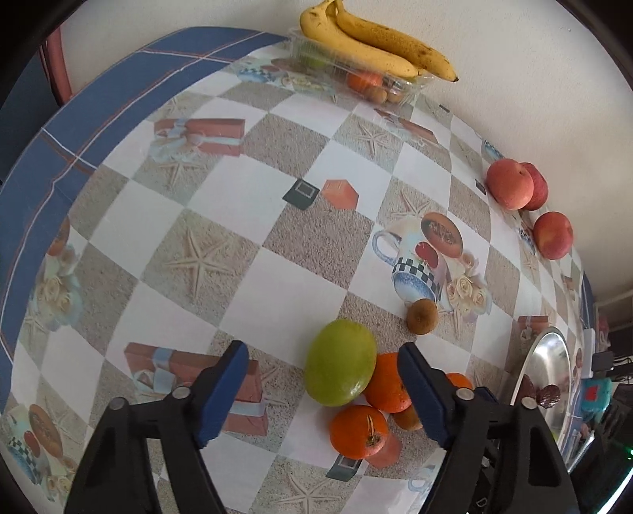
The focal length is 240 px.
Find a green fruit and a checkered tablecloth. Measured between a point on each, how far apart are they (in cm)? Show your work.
Green fruit: pixel (341, 363), depth ≈ 11.9 cm
Checkered tablecloth: pixel (245, 245), depth ≈ 15.7 cm
Offset in the image plane ≈ 8.9 cm
Depth offset = 15.7 − 11.9 = 3.8 cm
Distance = √(offset in the image plane² + depth offset²) = √(8.9² + 3.8²) = 9.7 cm
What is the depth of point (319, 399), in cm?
12.1
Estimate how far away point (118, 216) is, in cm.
13.4
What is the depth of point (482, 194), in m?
0.248
